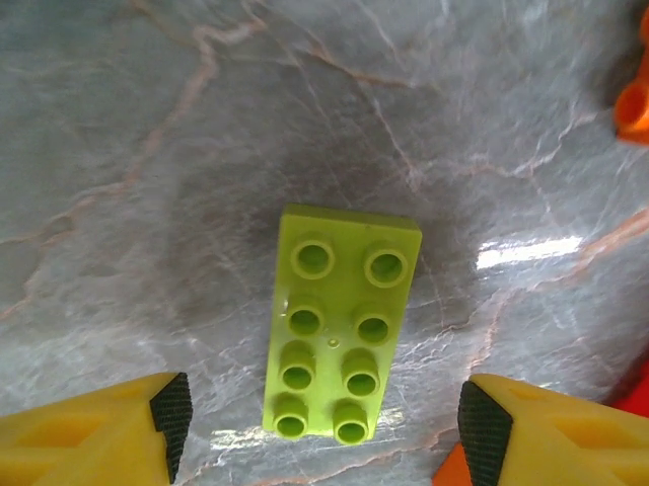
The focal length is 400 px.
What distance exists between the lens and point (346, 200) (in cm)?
9.5

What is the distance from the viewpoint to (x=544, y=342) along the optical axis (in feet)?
0.362

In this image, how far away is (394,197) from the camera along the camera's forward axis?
0.312ft

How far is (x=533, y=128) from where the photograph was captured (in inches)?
3.49

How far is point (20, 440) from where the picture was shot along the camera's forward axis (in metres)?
0.062

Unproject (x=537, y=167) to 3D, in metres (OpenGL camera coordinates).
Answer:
(0.051, 0.018, -0.092)

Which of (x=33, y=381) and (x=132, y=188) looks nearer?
(x=132, y=188)

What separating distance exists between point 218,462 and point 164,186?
0.299 feet

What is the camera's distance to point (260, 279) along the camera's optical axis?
10.3cm

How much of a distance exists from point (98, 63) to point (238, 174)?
0.037 m

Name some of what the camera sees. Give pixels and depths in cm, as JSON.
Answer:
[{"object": "yellow-green brick", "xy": [340, 324], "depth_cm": 9.6}]

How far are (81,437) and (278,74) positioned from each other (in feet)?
0.262

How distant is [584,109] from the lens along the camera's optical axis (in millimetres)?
87

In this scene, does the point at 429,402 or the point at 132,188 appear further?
the point at 429,402

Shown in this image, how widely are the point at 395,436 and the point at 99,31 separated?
132 millimetres

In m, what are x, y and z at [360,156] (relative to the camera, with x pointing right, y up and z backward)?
(0.009, 0.020, -0.091)

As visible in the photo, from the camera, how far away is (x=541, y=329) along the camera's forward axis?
0.109 meters

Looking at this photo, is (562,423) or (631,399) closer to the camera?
(562,423)
